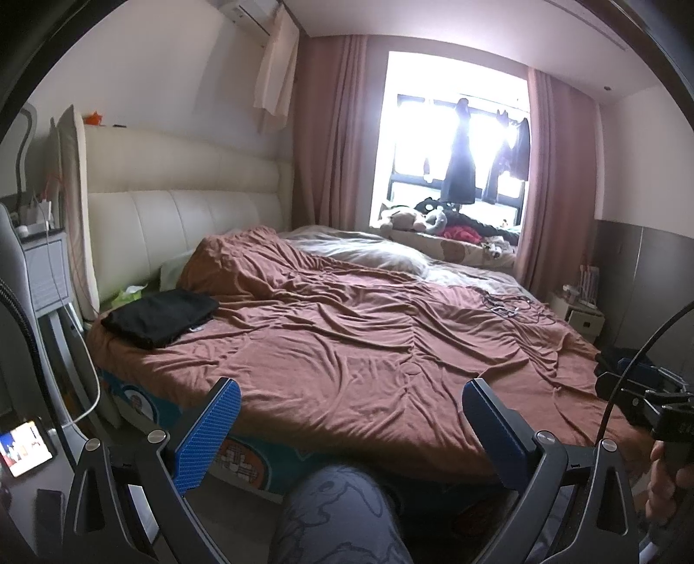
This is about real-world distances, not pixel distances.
Operator: How far is the spot at pixel x=519, y=288 from the spot at pixel x=234, y=465? No need to be exact.
Robot: Straight line: 65 inches.
Operator: Give a pixel on the bed, and its distance along the optical axis in inches.
Robot: x=347, y=346, 26 inches
